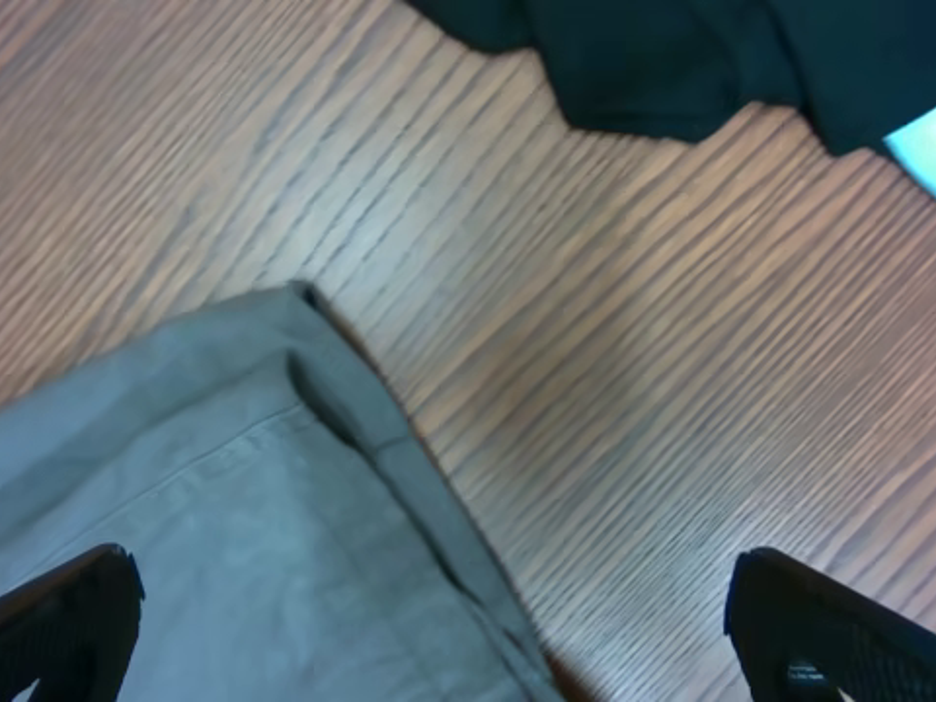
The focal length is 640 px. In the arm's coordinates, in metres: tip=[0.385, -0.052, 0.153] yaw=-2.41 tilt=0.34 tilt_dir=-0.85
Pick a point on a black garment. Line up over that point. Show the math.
Black garment: at (662, 65)
Going straight down, the gripper lands at: (433, 398)
Error right in the picture ~ 0.082 m
Error up in the picture ~ 0.126 m
Picture right, in the arm's axes = (cos(yaw), sin(yaw)) = (cos(-2.41), sin(-2.41)) = (-0.744, -0.668)
Picture up, in the arm's axes = (-sin(yaw), cos(yaw)) = (0.668, -0.744)
Move = error right * picture right + error up * picture up = 0.082 * (-0.744, -0.668) + 0.126 * (0.668, -0.744) = (0.023, -0.149) m
New position = tip + move = (0.385, -0.052) + (0.023, -0.149) = (0.408, -0.201) m
Length of the move = sqrt(0.023**2 + (-0.149)**2) = 0.151 m
Lined up before moving (within 0.02 m)? 0.151 >= 0.02, so no
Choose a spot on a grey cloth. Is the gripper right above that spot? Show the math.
Grey cloth: at (219, 451)
Going straight down, the gripper lands at: (433, 398)
Error right in the picture ~ -0.085 m
Error up in the picture ~ -0.022 m
Picture right, in the arm's axes = (cos(yaw), sin(yaw)) = (cos(-2.41), sin(-2.41)) = (-0.744, -0.668)
Picture up, in the arm's axes = (-sin(yaw), cos(yaw)) = (0.668, -0.744)
Move = error right * picture right + error up * picture up = -0.085 * (-0.744, -0.668) + (-0.022) * (0.668, -0.744) = (0.049, 0.073) m
New position = tip + move = (0.385, -0.052) + (0.049, 0.073) = (0.434, 0.021) m
Length of the move = sqrt(0.049**2 + 0.073**2) = 0.088 m
Lined up (within 0.02 m)? 0.088 >= 0.02, so no
